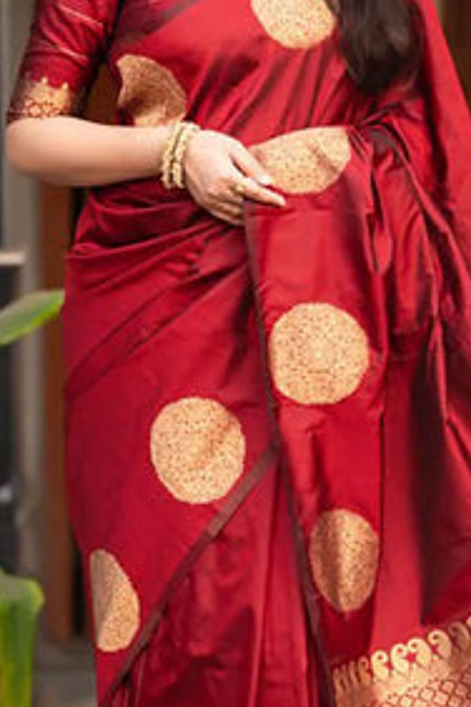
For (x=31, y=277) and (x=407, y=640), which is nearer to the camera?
(x=407, y=640)

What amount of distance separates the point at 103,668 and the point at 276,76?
82 centimetres

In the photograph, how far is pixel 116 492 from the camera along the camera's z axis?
13.3ft

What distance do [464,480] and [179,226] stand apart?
50 centimetres

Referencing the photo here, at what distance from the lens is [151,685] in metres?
4.02

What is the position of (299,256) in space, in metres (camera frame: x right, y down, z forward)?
(0.08, -0.13, 3.94)

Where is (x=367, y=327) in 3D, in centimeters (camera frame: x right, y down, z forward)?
(17, -3, 397)

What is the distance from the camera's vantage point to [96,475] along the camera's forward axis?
13.4ft

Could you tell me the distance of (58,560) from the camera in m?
7.71

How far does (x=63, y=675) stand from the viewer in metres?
7.47

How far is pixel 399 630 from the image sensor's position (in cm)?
398

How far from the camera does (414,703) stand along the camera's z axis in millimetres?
3982

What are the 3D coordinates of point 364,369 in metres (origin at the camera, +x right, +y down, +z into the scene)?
(0.17, 0.02, 3.97)

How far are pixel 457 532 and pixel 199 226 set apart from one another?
526 mm

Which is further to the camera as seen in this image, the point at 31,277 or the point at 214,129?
the point at 31,277

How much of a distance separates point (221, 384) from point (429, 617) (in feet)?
1.35

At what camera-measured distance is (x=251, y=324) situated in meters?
3.99

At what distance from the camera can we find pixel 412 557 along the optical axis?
401 centimetres

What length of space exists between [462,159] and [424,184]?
61 mm

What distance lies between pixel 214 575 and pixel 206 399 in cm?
23

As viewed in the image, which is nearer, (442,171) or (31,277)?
(442,171)
